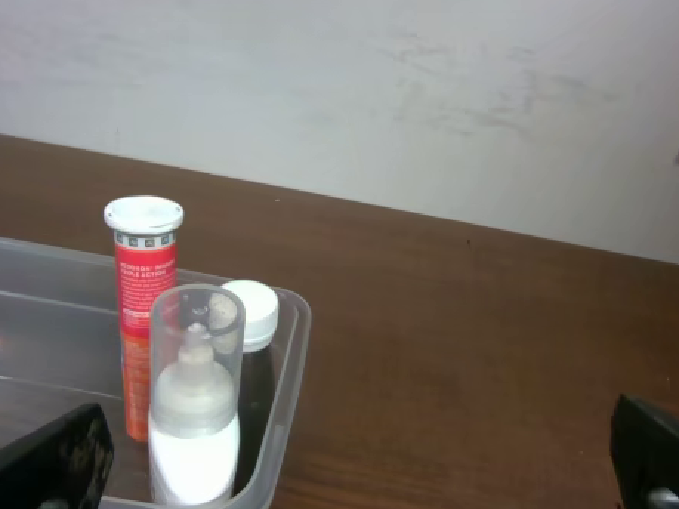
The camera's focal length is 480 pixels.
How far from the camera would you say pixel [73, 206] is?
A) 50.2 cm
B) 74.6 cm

A

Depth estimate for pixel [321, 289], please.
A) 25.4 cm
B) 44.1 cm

B

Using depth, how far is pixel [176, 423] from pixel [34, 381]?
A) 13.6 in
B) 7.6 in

B

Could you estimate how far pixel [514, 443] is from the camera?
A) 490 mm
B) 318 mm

B

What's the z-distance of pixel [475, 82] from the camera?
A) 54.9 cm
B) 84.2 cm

A

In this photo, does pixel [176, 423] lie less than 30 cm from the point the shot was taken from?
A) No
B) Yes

B

